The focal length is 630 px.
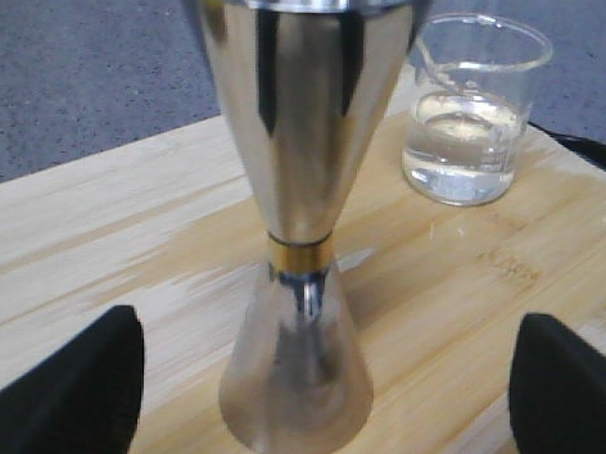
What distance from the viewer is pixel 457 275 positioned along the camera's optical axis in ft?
0.707

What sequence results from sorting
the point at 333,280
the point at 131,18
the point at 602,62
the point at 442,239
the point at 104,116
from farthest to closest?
the point at 131,18 → the point at 602,62 → the point at 104,116 → the point at 442,239 → the point at 333,280

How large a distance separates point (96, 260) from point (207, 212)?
0.140 feet

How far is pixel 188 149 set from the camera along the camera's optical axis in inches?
10.75

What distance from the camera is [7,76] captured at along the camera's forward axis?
36.1 centimetres

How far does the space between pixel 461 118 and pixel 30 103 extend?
230mm

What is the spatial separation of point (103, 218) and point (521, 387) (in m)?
0.168

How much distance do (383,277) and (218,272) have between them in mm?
55

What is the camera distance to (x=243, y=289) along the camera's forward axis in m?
0.208

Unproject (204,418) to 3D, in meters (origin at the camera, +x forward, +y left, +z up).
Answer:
(0.171, 0.025, -0.049)

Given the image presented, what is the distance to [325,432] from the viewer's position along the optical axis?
16.5 cm

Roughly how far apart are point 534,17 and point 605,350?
1.142 feet

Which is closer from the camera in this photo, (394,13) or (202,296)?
(394,13)

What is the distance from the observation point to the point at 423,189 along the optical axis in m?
0.251

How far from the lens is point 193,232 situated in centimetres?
23.0

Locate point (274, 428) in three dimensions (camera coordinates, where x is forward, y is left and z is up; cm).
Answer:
(16.5, 0.7, -5.0)

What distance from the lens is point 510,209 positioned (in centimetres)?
24.5

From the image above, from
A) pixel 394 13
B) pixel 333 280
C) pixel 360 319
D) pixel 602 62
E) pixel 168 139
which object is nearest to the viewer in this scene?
pixel 394 13

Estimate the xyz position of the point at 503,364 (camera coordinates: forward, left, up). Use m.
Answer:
(0.186, -0.058, -0.040)

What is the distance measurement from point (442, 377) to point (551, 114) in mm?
217

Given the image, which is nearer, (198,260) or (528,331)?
(528,331)

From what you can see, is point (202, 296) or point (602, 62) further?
point (602, 62)

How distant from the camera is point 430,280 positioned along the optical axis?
214 mm
